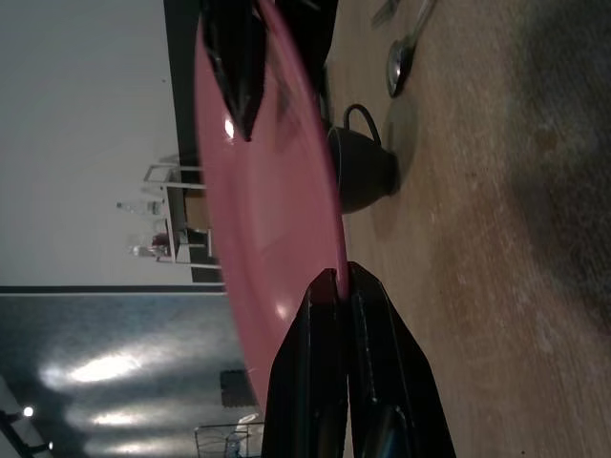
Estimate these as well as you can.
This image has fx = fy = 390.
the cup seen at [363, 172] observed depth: 34.6 cm
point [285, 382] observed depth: 6.8 cm
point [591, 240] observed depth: 16.2 cm
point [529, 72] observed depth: 19.5 cm
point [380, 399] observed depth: 6.5 cm
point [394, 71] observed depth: 34.5 cm
